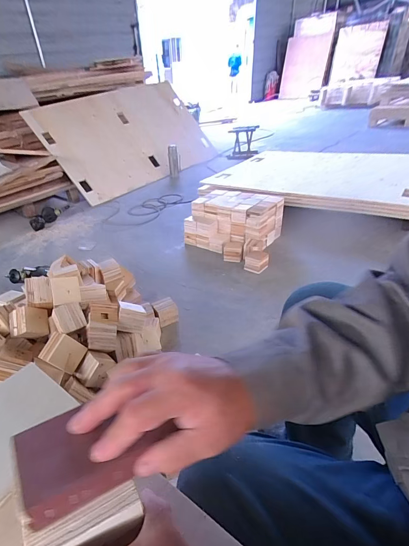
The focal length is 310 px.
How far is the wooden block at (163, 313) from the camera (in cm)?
137.9
